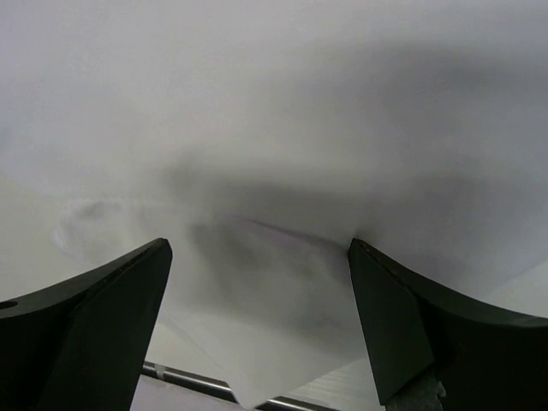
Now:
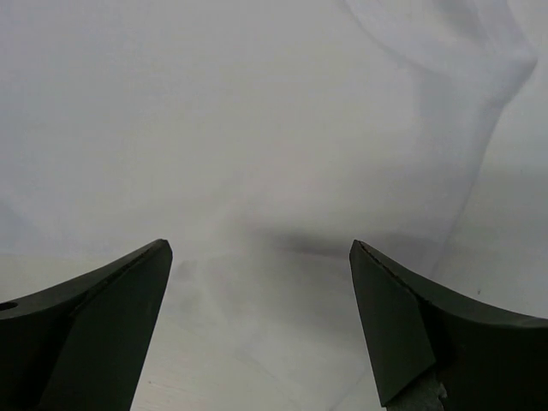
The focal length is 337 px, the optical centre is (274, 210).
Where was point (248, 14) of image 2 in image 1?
out of view
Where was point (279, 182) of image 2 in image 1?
out of view
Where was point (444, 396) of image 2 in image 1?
on the gripper
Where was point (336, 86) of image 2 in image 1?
out of view
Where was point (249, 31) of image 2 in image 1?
out of view
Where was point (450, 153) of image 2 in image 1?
out of view
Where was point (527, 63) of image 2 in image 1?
out of view
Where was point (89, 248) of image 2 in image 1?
out of view
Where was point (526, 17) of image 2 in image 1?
out of view
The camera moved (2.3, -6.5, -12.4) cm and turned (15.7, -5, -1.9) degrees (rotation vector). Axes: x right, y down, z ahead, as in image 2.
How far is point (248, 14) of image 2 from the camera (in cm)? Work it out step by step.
Same point in image 1: out of view, so can't triangulate
Estimated depth ≈ 21.1 cm
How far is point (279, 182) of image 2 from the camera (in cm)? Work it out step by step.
Same point in image 1: out of view, so can't triangulate
Estimated depth ≈ 23.0 cm
